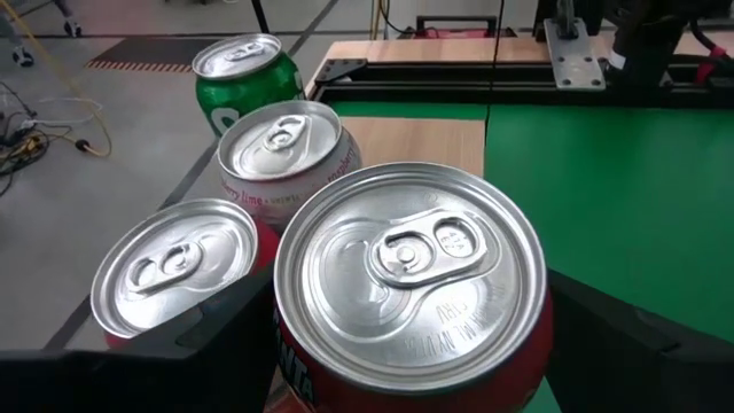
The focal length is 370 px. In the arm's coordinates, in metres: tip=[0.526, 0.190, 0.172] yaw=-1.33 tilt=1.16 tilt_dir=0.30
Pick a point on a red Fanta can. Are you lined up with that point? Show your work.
Red Fanta can: pixel (413, 275)
Where the gripper would land if it went straight down: (404, 274)
Gap right in the picture ~ 0.003 m
Gap up in the picture ~ -0.024 m
Picture right, in the arm's axes = (cos(yaw), sin(yaw)) = (cos(-1.33), sin(-1.33)) = (0.238, -0.971)
Picture up, in the arm's axes = (-sin(yaw), cos(yaw)) = (0.971, 0.238)
Move = gap right * picture right + gap up * picture up = 0.003 * (0.238, -0.971) + (-0.024) * (0.971, 0.238) = (-0.023, -0.009) m
Goal = tip + move = (0.526, 0.190) + (-0.023, -0.009) = (0.503, 0.181) m
Distance to move = sqrt((-0.023)**2 + (-0.009)**2) = 0.025 m
Lined up (within 0.02 m)? 0.025 >= 0.02, so no
